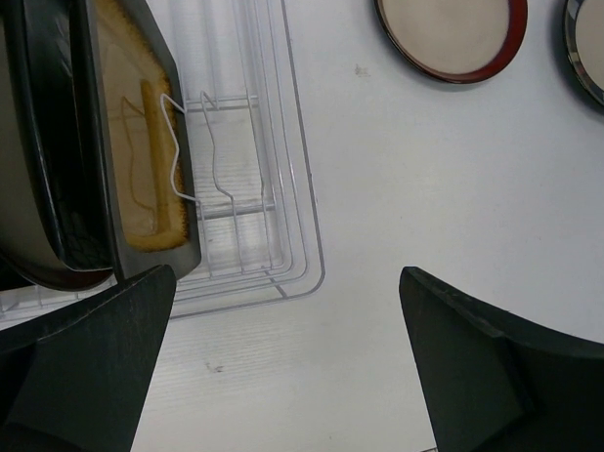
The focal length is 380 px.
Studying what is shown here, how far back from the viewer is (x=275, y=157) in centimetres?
40.6

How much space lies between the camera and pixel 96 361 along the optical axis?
0.307ft

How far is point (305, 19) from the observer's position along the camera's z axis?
420 mm

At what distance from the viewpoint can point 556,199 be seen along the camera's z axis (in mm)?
483

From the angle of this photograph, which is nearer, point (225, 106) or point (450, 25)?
point (225, 106)

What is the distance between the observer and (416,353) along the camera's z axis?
0.428ft

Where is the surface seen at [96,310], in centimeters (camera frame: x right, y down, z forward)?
(-5.2, 2.2, 9.6)

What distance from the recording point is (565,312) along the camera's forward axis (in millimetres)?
478

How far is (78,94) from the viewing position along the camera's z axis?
17.2cm

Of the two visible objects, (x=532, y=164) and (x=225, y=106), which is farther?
(x=532, y=164)

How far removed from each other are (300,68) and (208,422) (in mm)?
381

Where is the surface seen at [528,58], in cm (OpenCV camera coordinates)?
(28.8, -21.4, 48.4)

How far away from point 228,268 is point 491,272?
31.1 centimetres

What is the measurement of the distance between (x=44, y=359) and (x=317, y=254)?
34.3cm

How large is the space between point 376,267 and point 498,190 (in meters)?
0.186

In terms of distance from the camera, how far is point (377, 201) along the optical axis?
42.9 cm

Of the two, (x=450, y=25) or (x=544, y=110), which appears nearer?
(x=450, y=25)

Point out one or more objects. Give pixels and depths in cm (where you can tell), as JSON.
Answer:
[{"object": "dark round plate", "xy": [49, 184], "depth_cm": 16.4}, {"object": "black square plate", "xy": [138, 137]}]
